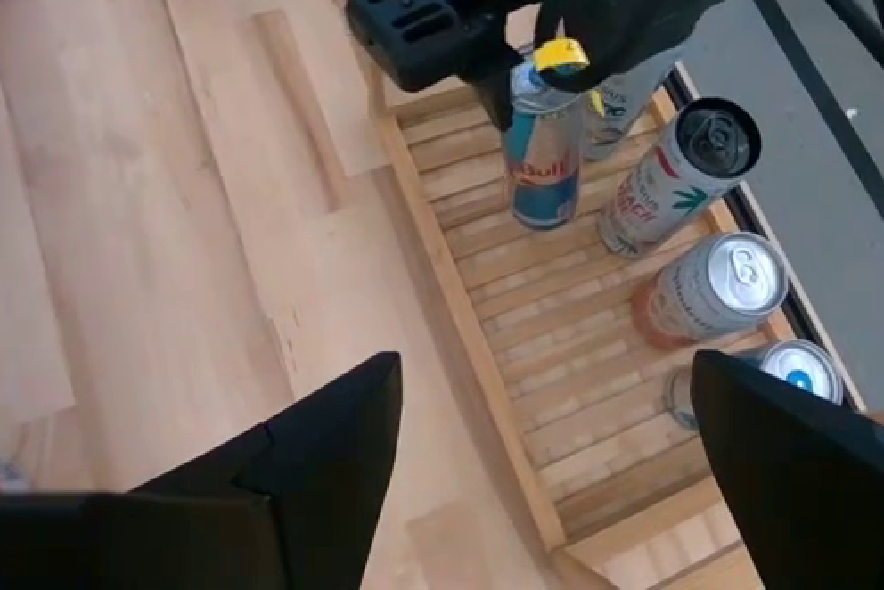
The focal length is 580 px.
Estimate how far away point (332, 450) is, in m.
0.073
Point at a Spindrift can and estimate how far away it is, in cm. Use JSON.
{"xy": [692, 168], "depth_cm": 34.3}
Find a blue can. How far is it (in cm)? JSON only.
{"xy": [542, 147], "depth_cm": 34.6}
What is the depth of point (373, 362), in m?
0.098
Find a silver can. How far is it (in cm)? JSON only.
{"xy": [712, 295], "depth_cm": 35.9}
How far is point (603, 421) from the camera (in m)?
0.447
